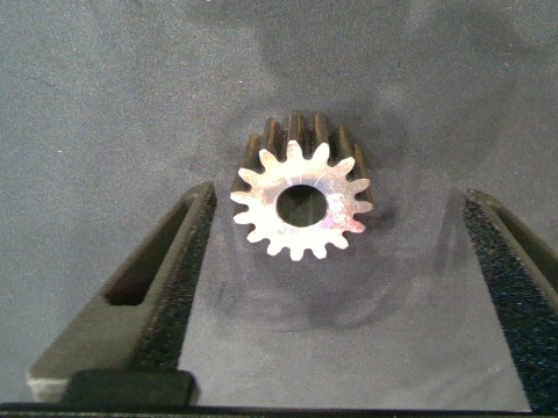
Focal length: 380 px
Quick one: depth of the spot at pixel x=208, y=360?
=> I'd estimate 194 millimetres.
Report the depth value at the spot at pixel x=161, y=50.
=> Its depth is about 112 millimetres.
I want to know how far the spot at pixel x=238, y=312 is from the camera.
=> The depth is 174 millimetres.
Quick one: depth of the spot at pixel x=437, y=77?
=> 112 millimetres from the camera.
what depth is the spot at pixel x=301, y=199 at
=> About 118 millimetres from the camera.
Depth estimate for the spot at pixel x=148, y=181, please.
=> The depth is 137 millimetres.
